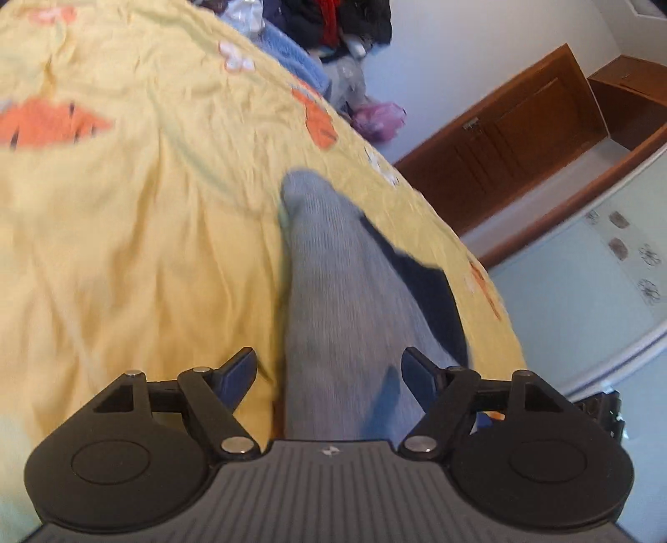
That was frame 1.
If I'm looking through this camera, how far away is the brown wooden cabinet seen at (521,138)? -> That's 1959 millimeters.
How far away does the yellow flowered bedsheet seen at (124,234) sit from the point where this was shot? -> Somewhere near 127 millimeters.
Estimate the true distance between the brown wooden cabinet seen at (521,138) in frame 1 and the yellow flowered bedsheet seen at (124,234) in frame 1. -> 2669 millimeters
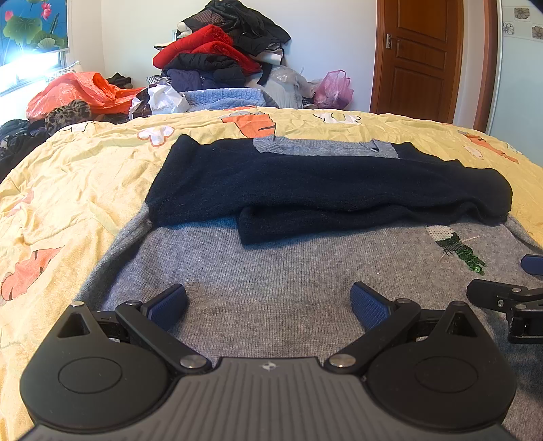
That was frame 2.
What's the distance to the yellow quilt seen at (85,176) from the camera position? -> It's 267 millimeters away.
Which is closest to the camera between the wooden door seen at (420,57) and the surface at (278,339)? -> That's the surface at (278,339).
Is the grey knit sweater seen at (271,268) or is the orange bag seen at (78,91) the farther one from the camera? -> The orange bag is further away.
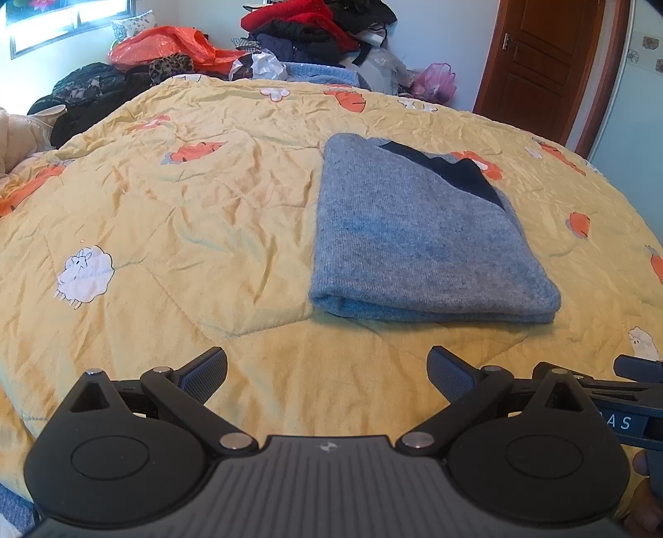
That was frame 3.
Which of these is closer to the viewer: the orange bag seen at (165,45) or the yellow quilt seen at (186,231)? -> Looks like the yellow quilt.
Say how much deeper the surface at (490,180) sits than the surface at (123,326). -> Depth difference is 227 millimeters.
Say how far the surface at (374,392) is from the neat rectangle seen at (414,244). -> 114 millimeters or so.
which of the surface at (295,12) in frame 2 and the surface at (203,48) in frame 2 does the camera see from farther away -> I'd go with the surface at (295,12) in frame 2.
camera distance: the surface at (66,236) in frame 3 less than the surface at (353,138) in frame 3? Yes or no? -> yes
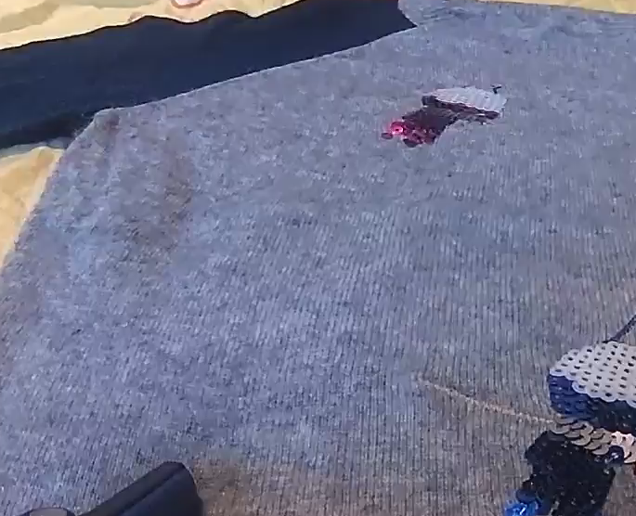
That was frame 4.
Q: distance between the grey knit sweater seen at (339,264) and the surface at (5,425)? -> The distance is about 102 millimeters.
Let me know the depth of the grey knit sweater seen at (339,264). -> The camera is 199 millimeters from the grey knit sweater seen at (339,264).
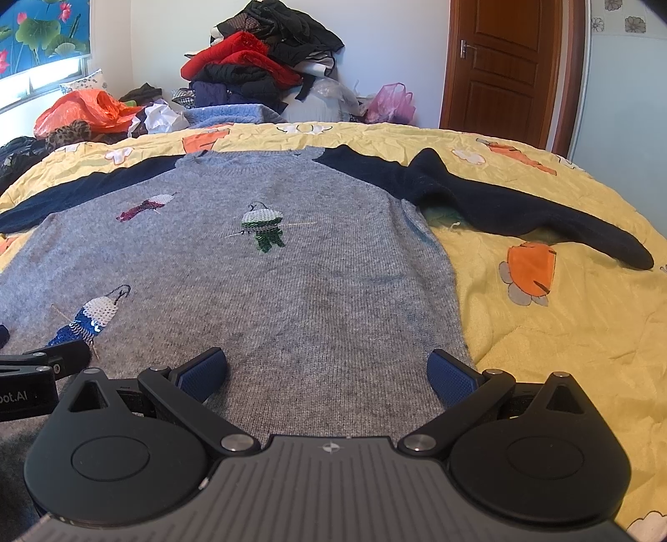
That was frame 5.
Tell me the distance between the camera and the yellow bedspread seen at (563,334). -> Around 153 millimeters.
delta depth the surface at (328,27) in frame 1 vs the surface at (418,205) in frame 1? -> Around 588 millimeters, I think.
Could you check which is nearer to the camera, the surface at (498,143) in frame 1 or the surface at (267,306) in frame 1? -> It's the surface at (267,306) in frame 1.
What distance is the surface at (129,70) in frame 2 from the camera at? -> The depth is 1903 millimeters.
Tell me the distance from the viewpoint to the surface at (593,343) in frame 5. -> Its depth is about 144 millimeters.
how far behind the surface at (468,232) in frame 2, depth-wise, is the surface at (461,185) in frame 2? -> Approximately 33 millimeters.
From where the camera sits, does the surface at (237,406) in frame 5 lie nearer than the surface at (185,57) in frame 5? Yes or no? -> yes
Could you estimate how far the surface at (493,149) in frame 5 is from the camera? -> Close to 512 millimeters.
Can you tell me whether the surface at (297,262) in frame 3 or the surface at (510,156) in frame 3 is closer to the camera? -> It looks like the surface at (297,262) in frame 3 is nearer.
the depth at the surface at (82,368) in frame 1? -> 87 millimeters from the camera.
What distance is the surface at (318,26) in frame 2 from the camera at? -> I'd say 1606 millimeters.
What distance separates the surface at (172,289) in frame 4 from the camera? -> Maybe 196 millimeters.
